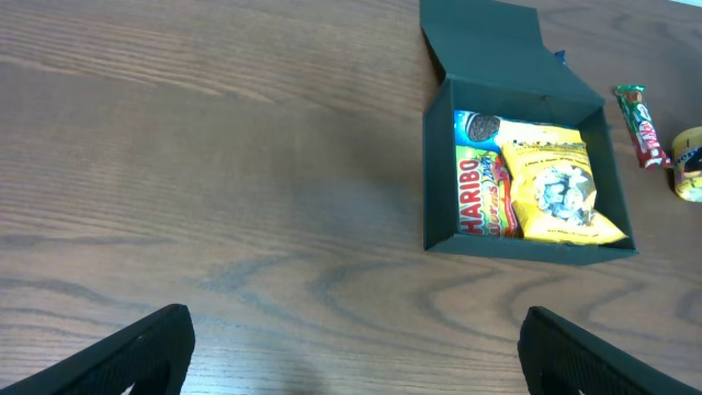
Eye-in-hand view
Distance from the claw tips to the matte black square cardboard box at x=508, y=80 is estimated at 16.2in.
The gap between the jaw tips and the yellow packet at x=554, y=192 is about 14.4in.
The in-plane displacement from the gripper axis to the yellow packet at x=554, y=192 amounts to 8.6in right and 3.7in down.
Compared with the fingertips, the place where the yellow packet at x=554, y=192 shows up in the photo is higher.
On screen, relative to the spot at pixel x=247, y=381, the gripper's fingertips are higher.
